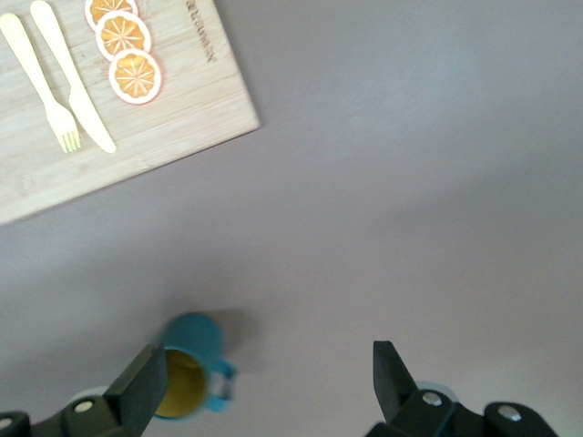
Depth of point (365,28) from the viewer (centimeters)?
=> 41.3 cm
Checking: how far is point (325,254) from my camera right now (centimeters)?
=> 44.4 cm
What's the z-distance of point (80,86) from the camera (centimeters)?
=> 38.6 cm
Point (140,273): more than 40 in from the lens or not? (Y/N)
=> N
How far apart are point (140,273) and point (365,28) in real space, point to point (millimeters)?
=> 403 mm
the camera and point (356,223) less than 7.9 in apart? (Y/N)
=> N
